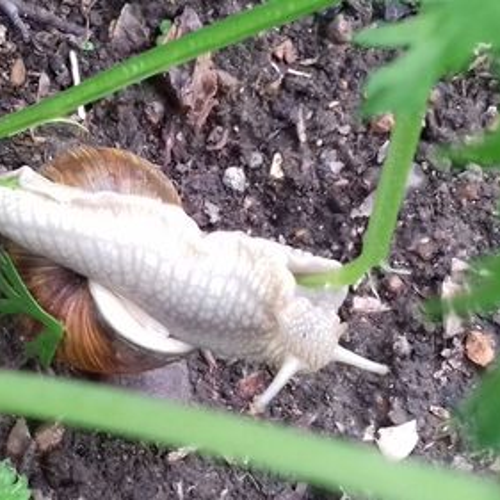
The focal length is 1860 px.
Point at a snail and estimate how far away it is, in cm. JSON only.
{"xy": [155, 273], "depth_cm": 32.7}
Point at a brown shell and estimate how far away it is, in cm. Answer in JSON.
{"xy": [73, 285], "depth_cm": 33.4}
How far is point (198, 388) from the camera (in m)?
0.36
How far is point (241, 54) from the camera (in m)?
0.39
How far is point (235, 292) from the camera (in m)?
0.33
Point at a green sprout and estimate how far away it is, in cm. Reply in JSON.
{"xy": [16, 301], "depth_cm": 33.0}
